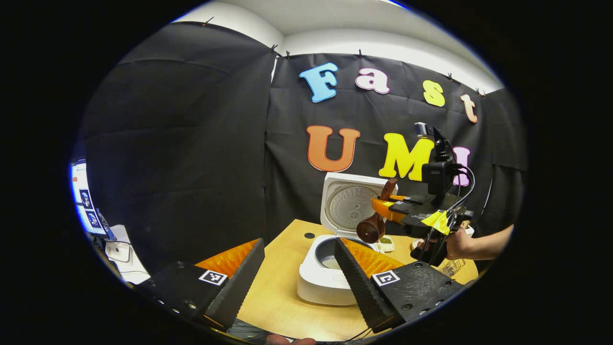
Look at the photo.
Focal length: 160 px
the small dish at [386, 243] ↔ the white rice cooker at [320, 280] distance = 0.51 m
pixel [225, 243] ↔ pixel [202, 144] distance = 0.59 m
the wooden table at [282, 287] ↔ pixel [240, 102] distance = 0.89 m
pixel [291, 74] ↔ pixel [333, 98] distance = 0.35 m
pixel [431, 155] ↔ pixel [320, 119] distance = 0.72 m
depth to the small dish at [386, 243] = 0.60 m
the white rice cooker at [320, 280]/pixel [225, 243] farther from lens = Pixel [225, 243]
